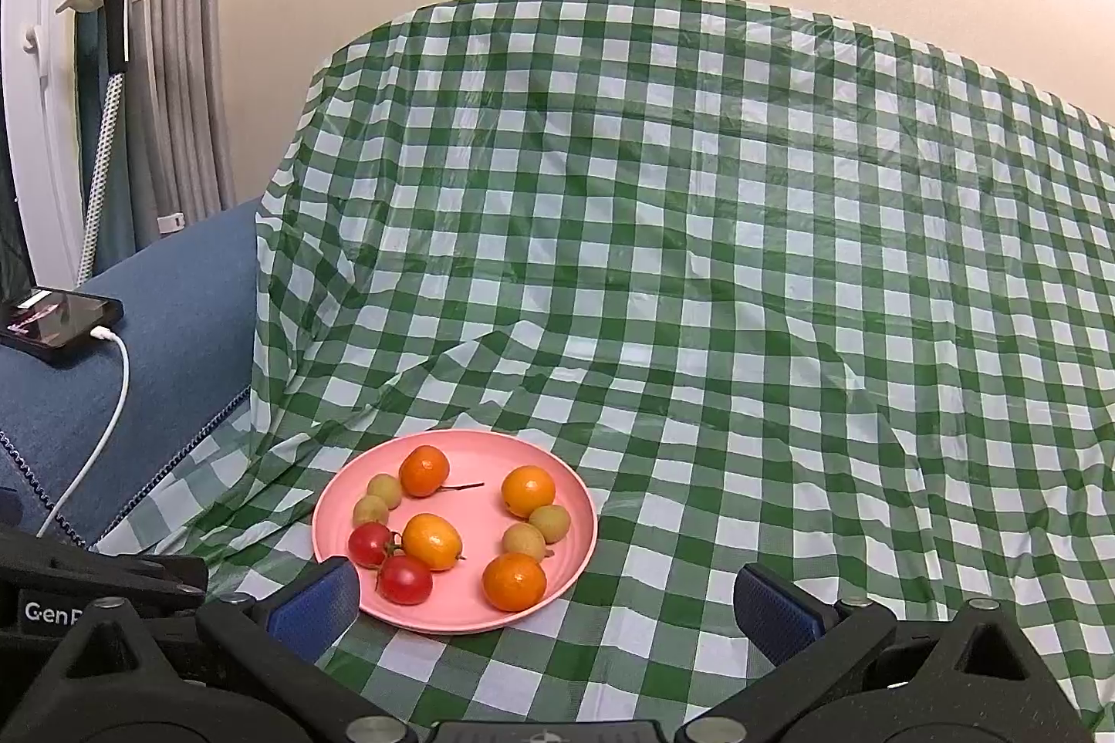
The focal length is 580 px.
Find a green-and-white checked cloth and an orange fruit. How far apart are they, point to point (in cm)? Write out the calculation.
Green-and-white checked cloth: at (829, 296), depth ≈ 59.5 cm
Orange fruit: at (512, 582), depth ≈ 34.4 cm
Gap across the image ≈ 42.3 cm
Depth gap = 59.5 - 34.4 = 25.1 cm
Straight-line distance = √(gap across the image² + depth gap²) = √(42.3² + 25.1²) = 49.2 cm
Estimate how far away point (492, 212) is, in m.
0.672
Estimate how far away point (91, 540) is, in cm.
30.2
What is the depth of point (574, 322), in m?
0.655
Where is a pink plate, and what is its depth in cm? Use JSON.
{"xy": [457, 606], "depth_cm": 35.7}
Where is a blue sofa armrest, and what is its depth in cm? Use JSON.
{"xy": [187, 317], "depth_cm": 41.3}
